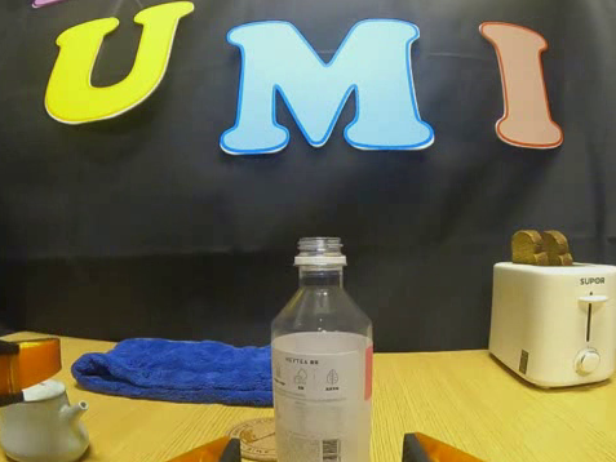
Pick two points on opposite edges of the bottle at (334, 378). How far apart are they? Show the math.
Real size ≈ 5.3 cm
Opposite edges: (273, 378), (371, 378)
Apparent size = 371 − 273 = 98 px
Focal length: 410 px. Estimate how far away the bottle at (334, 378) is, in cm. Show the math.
Distance from the camera = focal length × real size ÷ apparent size = 410 × 5.3 ÷ 98 = 22.2 cm
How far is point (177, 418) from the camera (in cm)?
39.9
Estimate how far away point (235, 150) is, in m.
0.673
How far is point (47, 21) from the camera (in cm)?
69.6
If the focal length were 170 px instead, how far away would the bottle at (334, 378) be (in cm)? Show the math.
Distance from the camera = focal length × real size ÷ apparent size = 170 × 5.3 ÷ 98 = 9.2 cm
